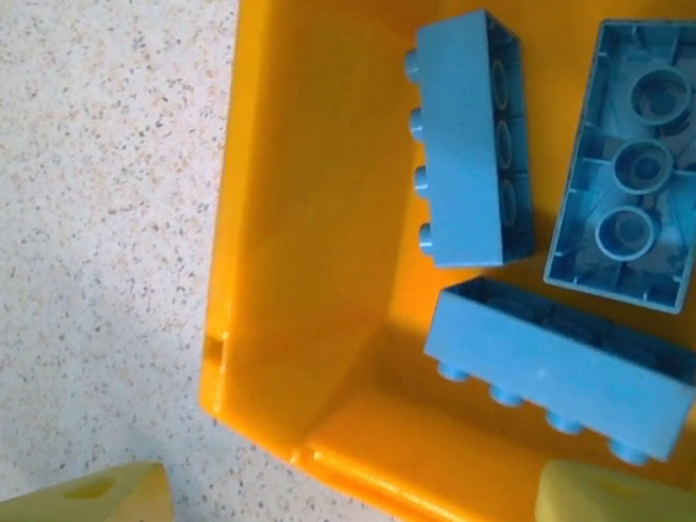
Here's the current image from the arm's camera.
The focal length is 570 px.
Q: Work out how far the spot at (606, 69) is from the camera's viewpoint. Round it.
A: approximately 14cm
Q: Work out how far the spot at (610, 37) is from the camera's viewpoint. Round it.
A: approximately 13cm
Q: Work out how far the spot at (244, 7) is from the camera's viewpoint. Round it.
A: approximately 12cm
